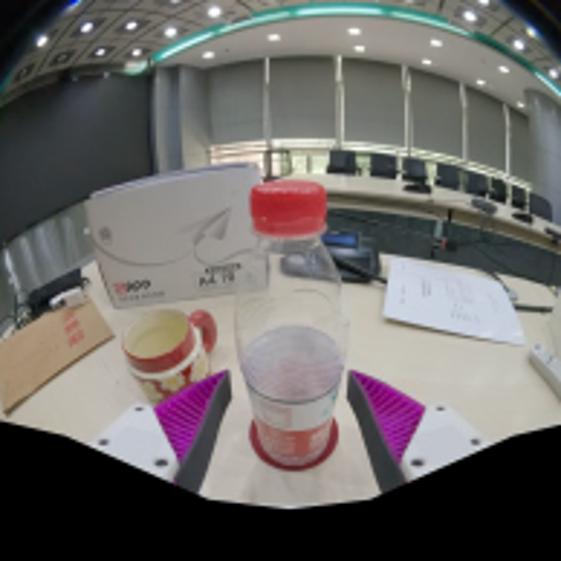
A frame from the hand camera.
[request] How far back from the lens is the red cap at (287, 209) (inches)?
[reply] That's 4 inches.
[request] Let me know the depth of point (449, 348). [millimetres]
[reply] Estimated at 300 millimetres.
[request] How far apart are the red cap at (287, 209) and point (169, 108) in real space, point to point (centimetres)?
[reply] Approximately 491 centimetres.
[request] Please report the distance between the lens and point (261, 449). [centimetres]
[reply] Close to 21 centimetres.
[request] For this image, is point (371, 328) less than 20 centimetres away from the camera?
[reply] no
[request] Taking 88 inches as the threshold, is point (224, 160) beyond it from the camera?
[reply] yes
